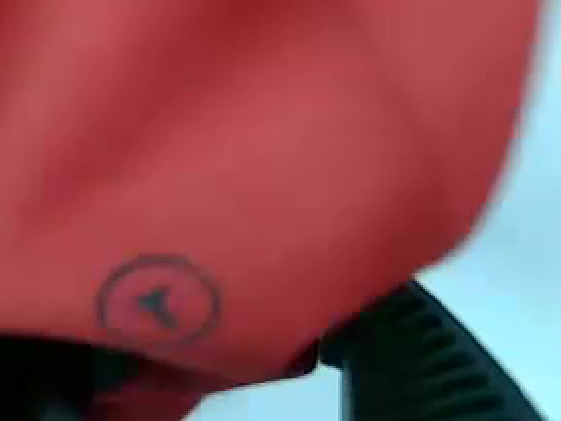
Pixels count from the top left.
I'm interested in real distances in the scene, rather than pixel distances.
| the point at [346, 329] / the point at [34, 340] distance | 3.9cm |
| camera-to-point at [378, 390] distance | 10.1cm |
| the point at [453, 394] z-depth | 10.1cm |
| d(the point at [378, 390], the point at [453, 394]) | 0.8cm |
| the point at [34, 340] distance to camera | 10.9cm |
